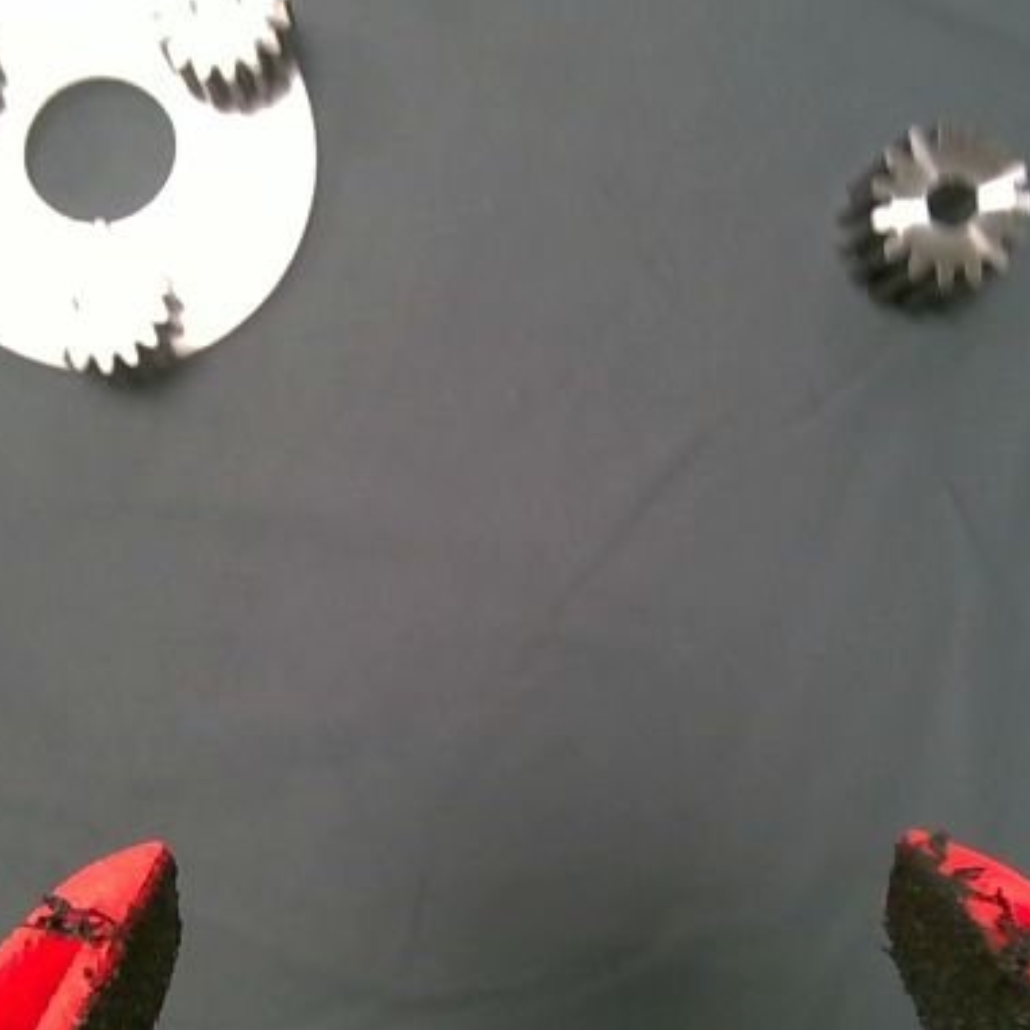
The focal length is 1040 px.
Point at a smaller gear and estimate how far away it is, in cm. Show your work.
Position in the image: (936, 214)
Edge pixels: (861, 182), (1009, 255)
Apparent size = √((1009 - 861)² + (255 - 182)²) = 165 px
Physical size ≈ 5.3 cm
Depth = focal length × physical size / apparent size = 1040 × 5.3 / 165 = 33.4 cm
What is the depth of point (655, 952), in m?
0.360
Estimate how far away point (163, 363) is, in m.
0.340
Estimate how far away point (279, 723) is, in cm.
35.0
